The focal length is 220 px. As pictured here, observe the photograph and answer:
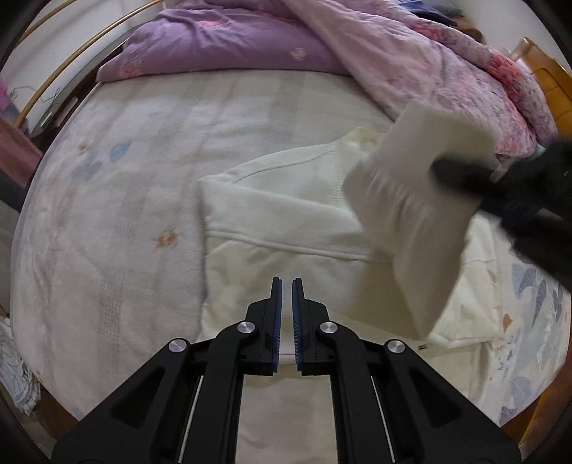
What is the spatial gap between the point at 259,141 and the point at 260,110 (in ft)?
0.263

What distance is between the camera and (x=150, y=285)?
0.241m

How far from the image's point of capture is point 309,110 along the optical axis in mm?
361

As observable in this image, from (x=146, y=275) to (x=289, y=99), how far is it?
1.269 ft

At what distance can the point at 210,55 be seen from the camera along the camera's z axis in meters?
0.362

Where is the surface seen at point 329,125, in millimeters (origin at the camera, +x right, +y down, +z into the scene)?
(77, -183, 350)

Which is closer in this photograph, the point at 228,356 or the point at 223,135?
the point at 228,356

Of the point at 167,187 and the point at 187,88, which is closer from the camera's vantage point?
the point at 167,187

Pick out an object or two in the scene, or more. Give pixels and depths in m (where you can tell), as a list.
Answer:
- pale flowered bed sheet (118, 221): 0.268 m
- pink floral quilt (447, 71)
- purple quilt (222, 46): 0.353 m
- cream sweatshirt (286, 221): 0.274 m
- lifted sleeve (411, 221)

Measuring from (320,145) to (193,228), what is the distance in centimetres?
22.7

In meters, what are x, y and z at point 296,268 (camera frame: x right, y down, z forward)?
(0.013, 0.046, 0.256)

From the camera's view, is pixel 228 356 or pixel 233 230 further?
pixel 233 230

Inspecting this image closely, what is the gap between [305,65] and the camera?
1.291 feet

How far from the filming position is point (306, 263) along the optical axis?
25.8 centimetres

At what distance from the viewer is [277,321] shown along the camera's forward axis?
8.5 centimetres

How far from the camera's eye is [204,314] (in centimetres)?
21.6

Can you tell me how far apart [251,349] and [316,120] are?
0.374 metres

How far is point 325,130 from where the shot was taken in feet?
1.132
